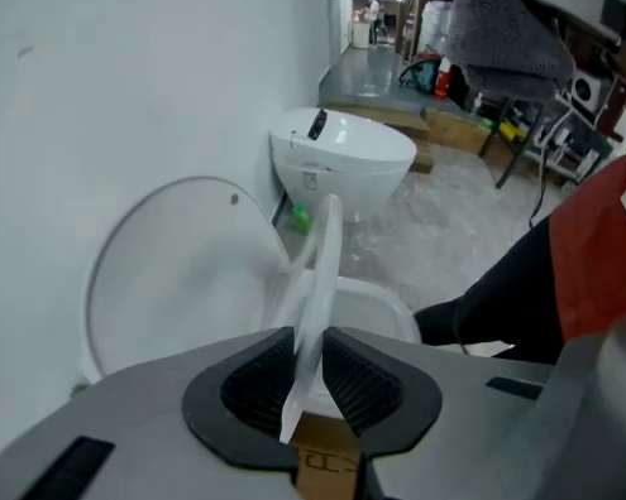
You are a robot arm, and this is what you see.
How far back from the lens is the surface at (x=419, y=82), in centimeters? Around 143.7 cm.
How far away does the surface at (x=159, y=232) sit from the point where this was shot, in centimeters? 16.3 cm from the camera.
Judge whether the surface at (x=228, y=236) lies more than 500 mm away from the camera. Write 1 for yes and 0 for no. 0
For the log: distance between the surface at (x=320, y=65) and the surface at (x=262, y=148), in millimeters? It comes to 1532 mm.
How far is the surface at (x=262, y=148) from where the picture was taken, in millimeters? Maybe 736 mm.
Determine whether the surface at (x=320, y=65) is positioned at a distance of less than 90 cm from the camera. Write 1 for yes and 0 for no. 0
